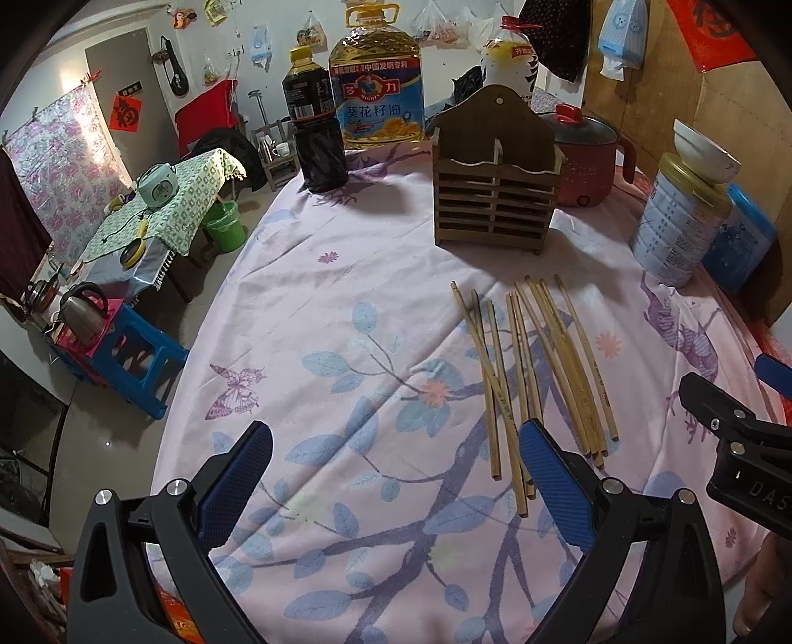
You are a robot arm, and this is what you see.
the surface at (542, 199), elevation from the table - 8.1 centimetres
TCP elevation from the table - 12.0 centimetres
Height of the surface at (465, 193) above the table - 7.6 centimetres
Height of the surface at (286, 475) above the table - 0.0 centimetres
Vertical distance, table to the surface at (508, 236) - 2.2 centimetres
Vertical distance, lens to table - 24.8 centimetres
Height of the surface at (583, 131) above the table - 14.2 centimetres
